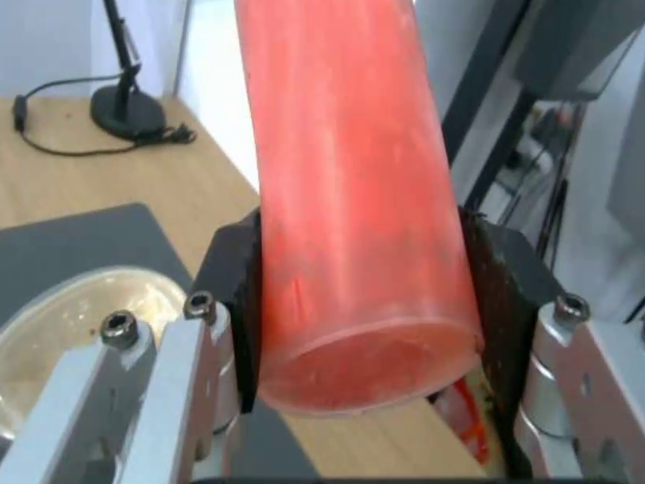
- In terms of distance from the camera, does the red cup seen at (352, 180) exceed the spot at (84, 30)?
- no
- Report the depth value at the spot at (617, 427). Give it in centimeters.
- 6.5 centimeters, roughly.
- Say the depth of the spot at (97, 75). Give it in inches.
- I'd estimate 46.3 inches.
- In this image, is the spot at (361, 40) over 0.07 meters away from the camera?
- yes
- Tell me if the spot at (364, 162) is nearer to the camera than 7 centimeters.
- no
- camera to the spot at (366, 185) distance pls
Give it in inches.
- 4.0 inches.
